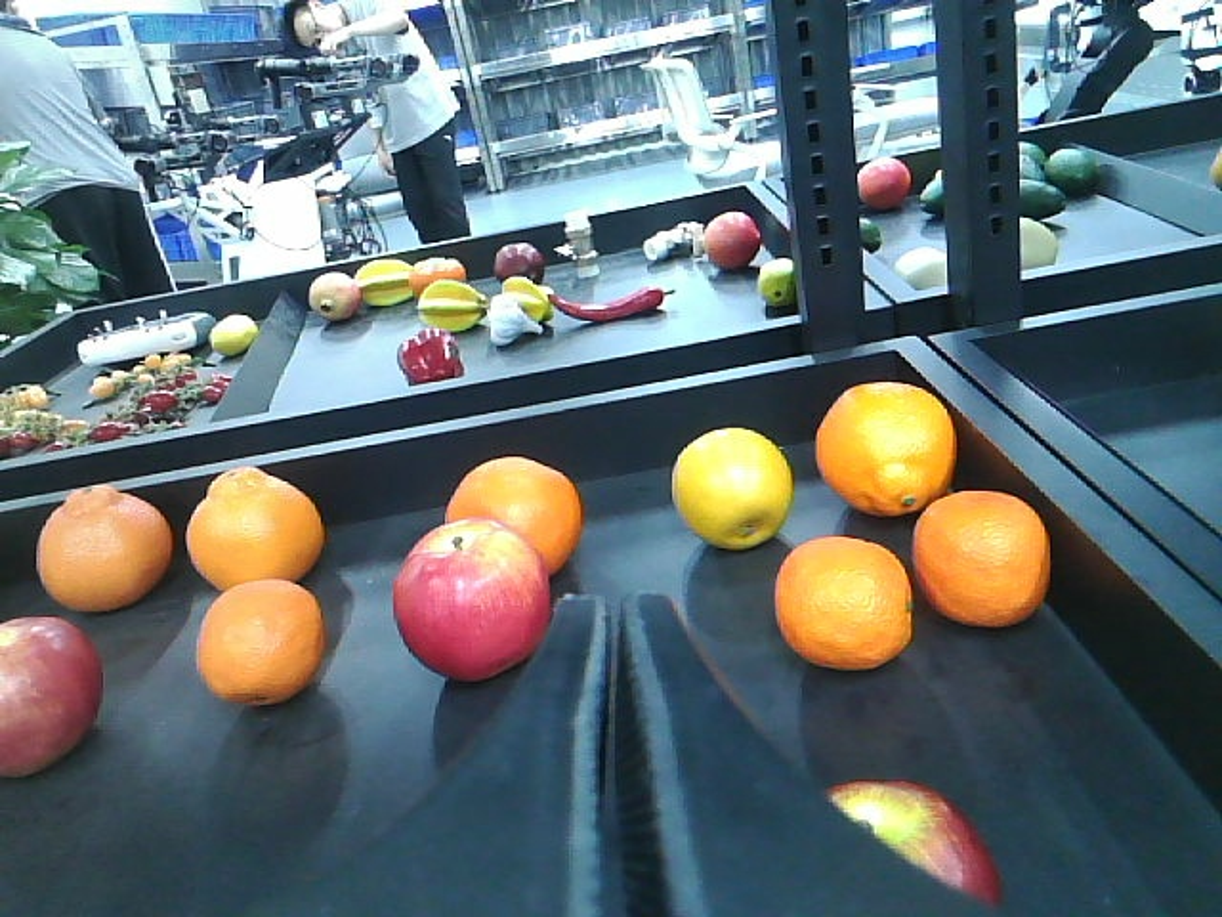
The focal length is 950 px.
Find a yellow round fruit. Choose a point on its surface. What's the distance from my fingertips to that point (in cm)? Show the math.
Where the fingertips would meet: at (610, 672), depth ≈ 12.0 cm
Yellow round fruit: at (732, 488), depth ≈ 64.5 cm
Ahead = object depth - fingertip depth = 64.5 - 12.0 = 52.5 cm
Right of the fingertips ≈ 8.3 cm
Down from the fingertips ≈ 0.5 cm
Straight-line distance = √(ahead² + right² + down²) = √(52.5² + 8.3² + 0.5²) = 53.2 cm
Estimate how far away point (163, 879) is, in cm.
49.2
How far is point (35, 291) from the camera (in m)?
2.13
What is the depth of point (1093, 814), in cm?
42.7
